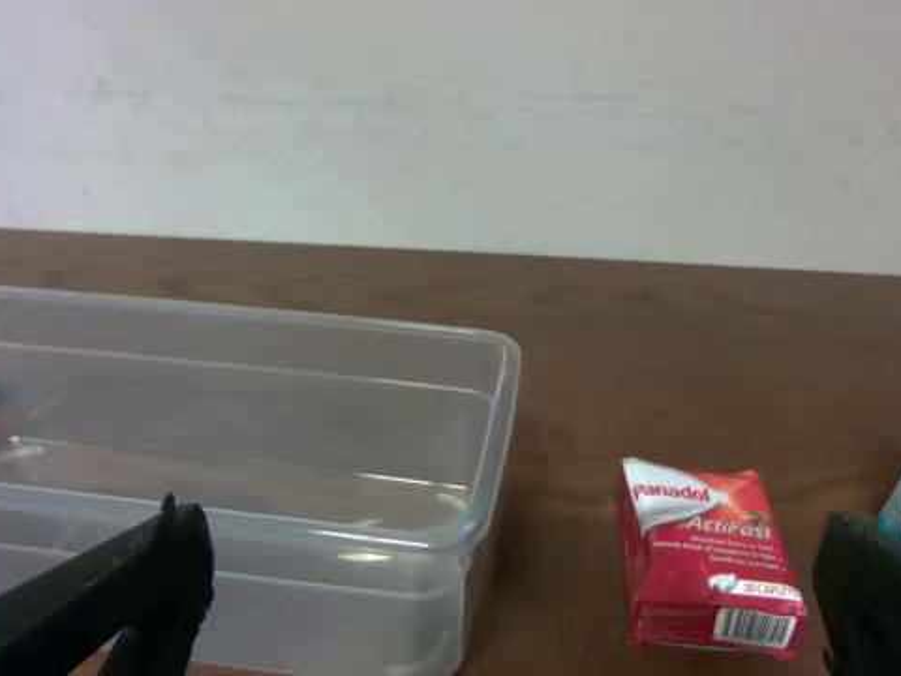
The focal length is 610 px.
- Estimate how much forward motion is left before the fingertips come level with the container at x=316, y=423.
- Approximately 206 millimetres.
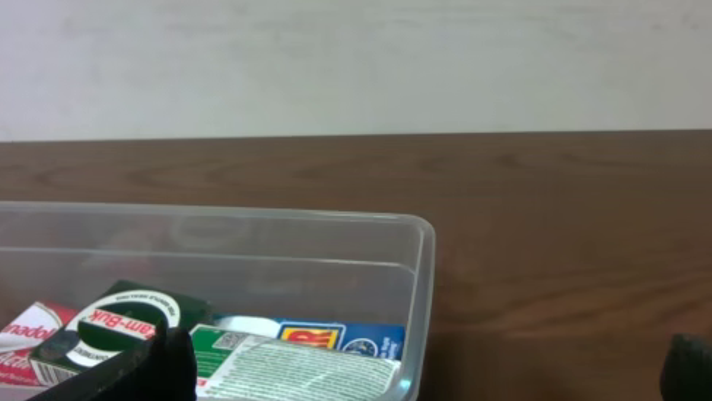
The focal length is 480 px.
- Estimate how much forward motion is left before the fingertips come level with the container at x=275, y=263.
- Approximately 187 millimetres.
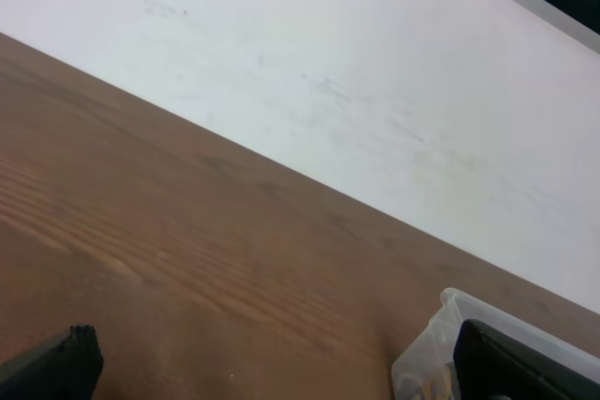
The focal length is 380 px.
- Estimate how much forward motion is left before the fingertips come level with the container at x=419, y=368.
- Approximately 153 millimetres.
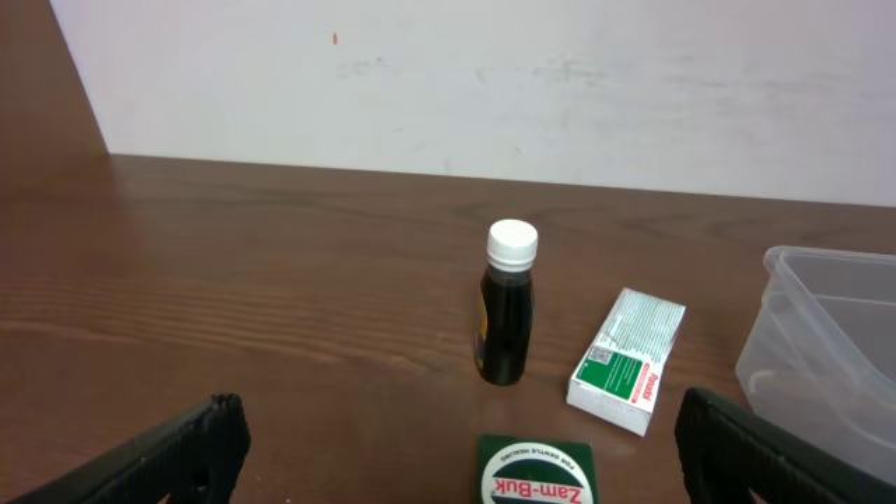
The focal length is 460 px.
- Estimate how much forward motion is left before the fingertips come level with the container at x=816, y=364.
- Approximately 134 millimetres.
